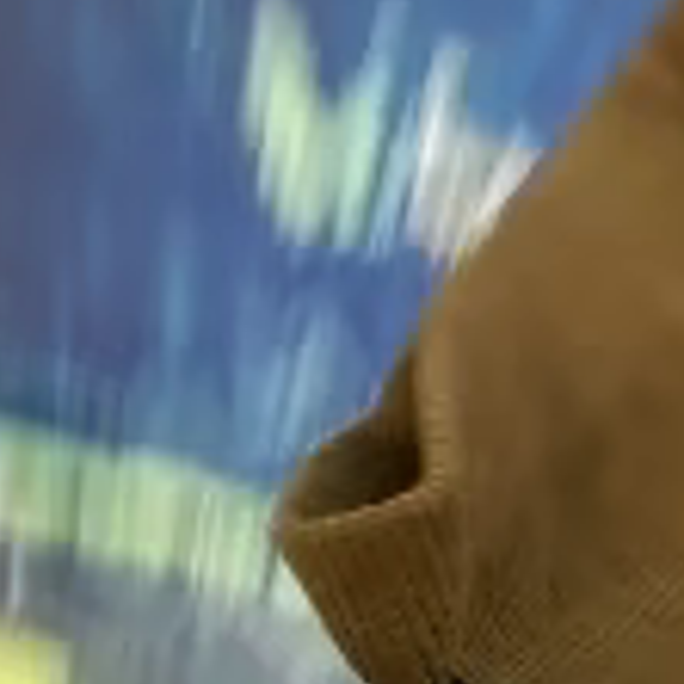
**Question:** Estimate how far from the lens the point at (477, 21) is.
**Answer:** 35.0cm

**Question:** distance from camera to the point at (613, 64)?
**Answer:** 34.2cm

**Question:** What's the straight distance from the point at (514, 150) over to the point at (452, 212)?
**Answer:** 2.0cm

**Question:** What is the distance between the camera and the point at (323, 298)?
**Answer:** 34.1cm

**Question:** How far is it from the point at (477, 21) over to the point at (323, 298)?
**Answer:** 7.4cm

**Question:** What's the z-distance of the point at (452, 212) from the camera?
**Answer:** 34.0cm

**Question:** I want to know how far the point at (175, 342) is from the camera.
**Answer:** 34.4cm

